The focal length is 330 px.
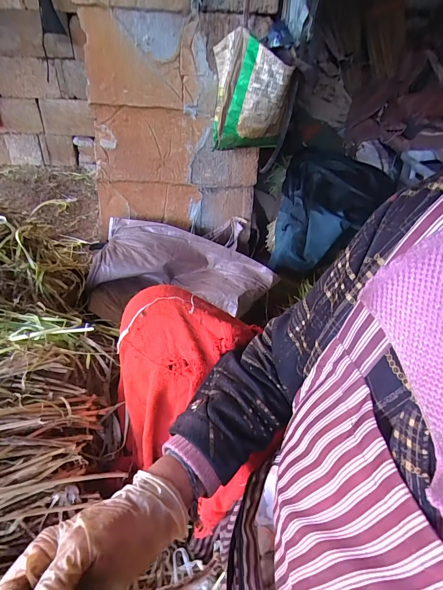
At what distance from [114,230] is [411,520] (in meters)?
0.86

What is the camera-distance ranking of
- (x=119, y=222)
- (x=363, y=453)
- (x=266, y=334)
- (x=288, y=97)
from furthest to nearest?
(x=119, y=222) → (x=288, y=97) → (x=266, y=334) → (x=363, y=453)

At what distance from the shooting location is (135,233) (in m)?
0.87

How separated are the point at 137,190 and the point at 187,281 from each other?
290 millimetres

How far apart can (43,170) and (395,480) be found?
2244 millimetres

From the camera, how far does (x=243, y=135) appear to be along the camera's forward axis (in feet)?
2.52

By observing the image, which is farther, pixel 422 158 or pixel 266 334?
pixel 422 158

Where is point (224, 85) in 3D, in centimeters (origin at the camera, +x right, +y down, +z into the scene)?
(0.6, -46.5, 73.9)

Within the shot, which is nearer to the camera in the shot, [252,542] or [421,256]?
[421,256]

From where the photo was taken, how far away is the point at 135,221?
87.9 cm

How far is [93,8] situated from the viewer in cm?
66.4

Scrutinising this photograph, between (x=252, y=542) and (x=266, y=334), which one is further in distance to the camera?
(x=266, y=334)

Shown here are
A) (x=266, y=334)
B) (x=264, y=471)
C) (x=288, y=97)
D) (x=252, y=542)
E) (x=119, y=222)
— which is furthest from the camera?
(x=119, y=222)

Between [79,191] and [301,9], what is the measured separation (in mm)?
1395

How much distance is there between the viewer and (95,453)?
56.4 cm

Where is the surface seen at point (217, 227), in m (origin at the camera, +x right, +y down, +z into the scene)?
(-0.012, -0.208, 1.030)

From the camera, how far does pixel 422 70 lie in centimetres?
208.2

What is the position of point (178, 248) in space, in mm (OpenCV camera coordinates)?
(-115, -124, 895)

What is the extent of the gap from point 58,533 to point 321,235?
34.27 inches

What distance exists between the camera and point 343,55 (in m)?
2.22

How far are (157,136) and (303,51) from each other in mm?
390

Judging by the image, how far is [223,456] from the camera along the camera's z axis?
0.32 meters

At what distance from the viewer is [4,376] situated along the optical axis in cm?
48.7
